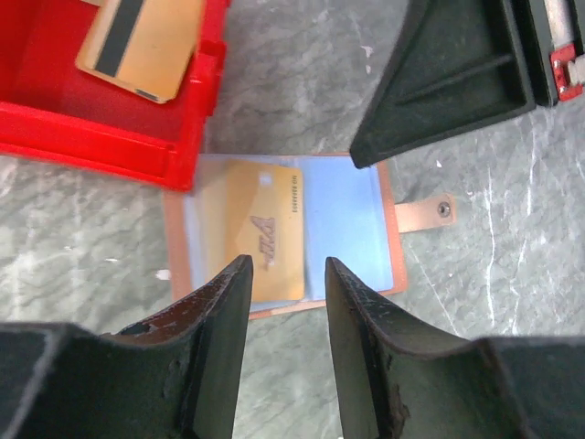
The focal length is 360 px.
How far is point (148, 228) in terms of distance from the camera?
217mm

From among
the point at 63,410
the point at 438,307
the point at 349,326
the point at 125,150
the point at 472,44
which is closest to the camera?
the point at 63,410

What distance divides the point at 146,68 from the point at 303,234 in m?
0.142

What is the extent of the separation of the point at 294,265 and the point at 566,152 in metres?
0.295

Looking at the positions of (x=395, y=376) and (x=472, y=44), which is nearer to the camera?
(x=395, y=376)

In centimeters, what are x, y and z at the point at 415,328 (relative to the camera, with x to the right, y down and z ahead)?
(2.6, 2.3, 7.6)

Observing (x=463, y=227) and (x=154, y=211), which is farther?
(x=463, y=227)

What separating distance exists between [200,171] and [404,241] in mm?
155

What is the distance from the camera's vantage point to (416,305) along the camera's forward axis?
26.3 centimetres

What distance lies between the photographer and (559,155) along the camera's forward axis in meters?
0.332

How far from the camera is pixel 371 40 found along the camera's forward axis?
0.938 ft

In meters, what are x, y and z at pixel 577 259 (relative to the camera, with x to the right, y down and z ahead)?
(0.257, 0.034, 0.319)

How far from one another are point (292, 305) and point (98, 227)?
127 millimetres

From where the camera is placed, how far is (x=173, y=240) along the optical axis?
0.720ft

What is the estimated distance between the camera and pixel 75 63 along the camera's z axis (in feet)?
0.709

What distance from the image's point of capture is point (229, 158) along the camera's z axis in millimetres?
227

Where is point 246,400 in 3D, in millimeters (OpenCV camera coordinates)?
(-28, 110, 219)

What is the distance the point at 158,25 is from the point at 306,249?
16.9cm

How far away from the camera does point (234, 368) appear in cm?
11.3

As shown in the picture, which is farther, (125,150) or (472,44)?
(125,150)

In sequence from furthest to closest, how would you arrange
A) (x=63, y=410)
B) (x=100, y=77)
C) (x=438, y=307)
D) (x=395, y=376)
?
1. (x=438, y=307)
2. (x=100, y=77)
3. (x=395, y=376)
4. (x=63, y=410)

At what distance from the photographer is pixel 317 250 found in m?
0.235
